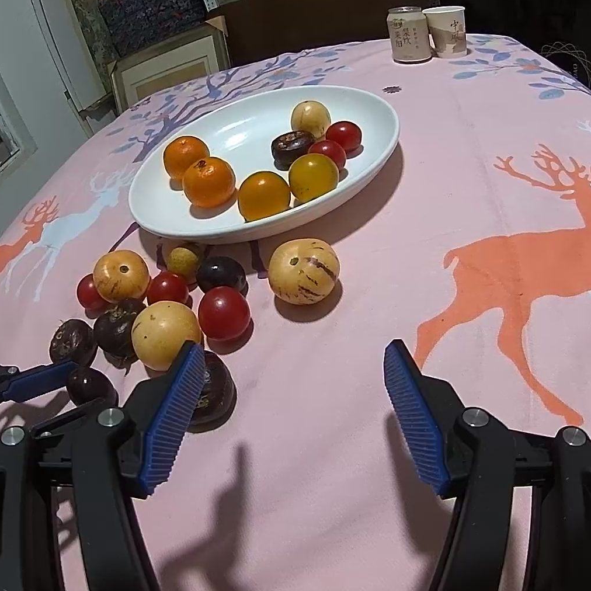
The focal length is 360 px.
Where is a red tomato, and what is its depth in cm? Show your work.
Pixel: (223, 306)
Endpoints: (220, 286), (227, 340)
Apparent span = √((227 - 220)² + (340 - 286)²) = 54 px
Actual span ≈ 3.1 cm
Distance from the camera = focal length × actual span / apparent span = 360 × 3.1 / 54 = 20.7 cm
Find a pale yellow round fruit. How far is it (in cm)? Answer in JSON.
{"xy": [164, 325], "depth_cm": 18.8}
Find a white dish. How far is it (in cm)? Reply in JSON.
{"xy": [239, 132], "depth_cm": 40.0}
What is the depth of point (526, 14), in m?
0.877
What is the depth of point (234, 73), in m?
0.676
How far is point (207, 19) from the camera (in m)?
1.275
